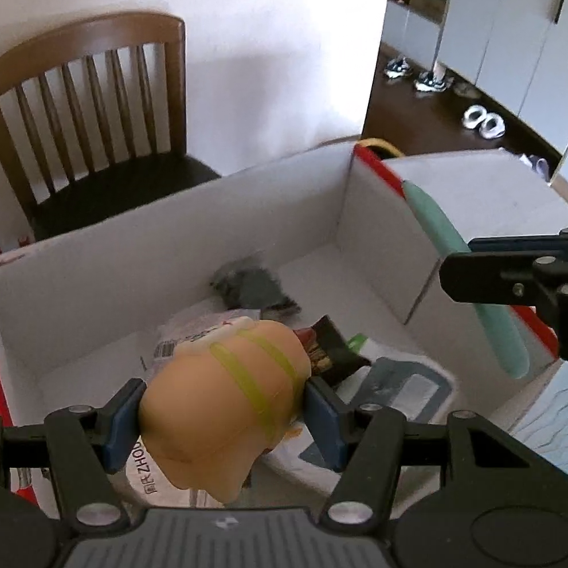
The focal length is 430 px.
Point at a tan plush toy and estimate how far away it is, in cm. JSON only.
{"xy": [227, 398], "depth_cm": 12.0}
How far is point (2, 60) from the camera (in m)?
0.641
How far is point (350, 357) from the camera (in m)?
0.254
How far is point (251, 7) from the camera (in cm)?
86.1
